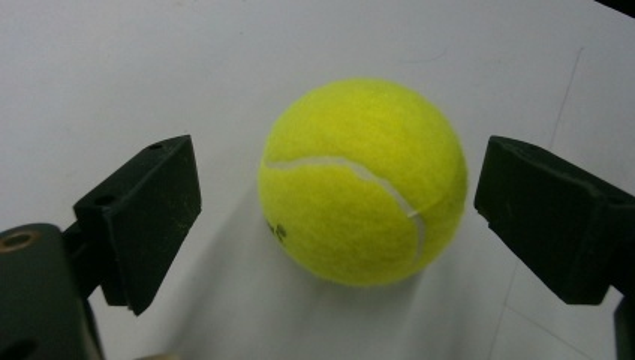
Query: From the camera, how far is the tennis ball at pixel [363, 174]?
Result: 7.8 centimetres.
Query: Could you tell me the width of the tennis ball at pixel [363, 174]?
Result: 5.9 centimetres.
